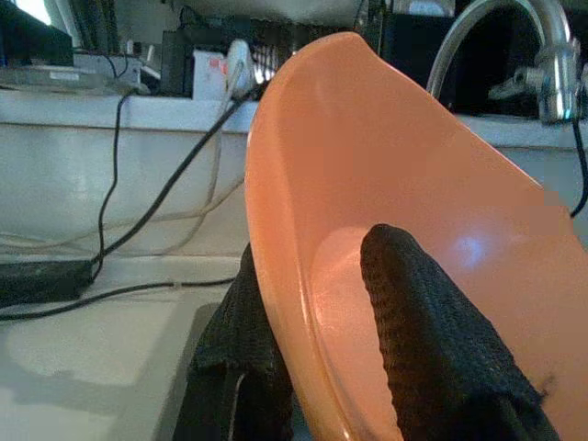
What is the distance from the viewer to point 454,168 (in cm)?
20.0

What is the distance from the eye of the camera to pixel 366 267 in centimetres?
9.9

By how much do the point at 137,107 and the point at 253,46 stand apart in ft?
0.545

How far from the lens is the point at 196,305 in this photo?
44.0 cm

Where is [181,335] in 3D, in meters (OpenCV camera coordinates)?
(-0.119, 0.118, 0.383)

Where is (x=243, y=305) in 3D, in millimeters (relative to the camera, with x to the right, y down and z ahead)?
(-10, 15, 66)

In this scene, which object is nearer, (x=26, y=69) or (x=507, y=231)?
(x=507, y=231)

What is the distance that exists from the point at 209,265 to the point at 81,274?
150 millimetres

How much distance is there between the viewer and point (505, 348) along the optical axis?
2.42 inches

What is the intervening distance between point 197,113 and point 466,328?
0.423 meters

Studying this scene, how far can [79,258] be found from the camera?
18.14 inches

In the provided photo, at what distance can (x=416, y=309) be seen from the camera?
0.066 m

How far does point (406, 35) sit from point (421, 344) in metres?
0.604

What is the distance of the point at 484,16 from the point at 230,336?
413 mm

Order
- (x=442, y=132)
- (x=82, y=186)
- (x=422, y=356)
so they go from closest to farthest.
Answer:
(x=422, y=356) → (x=442, y=132) → (x=82, y=186)

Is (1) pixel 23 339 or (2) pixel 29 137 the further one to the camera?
(2) pixel 29 137

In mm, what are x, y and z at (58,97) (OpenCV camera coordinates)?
(-269, -140, 416)

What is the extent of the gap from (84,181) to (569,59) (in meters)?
0.491

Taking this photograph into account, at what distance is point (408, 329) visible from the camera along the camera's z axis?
6.6 cm

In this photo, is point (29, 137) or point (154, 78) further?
point (154, 78)

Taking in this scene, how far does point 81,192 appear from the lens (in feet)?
1.498

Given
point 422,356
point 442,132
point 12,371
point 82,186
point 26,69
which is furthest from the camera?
point 82,186

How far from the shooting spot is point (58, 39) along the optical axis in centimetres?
56.4
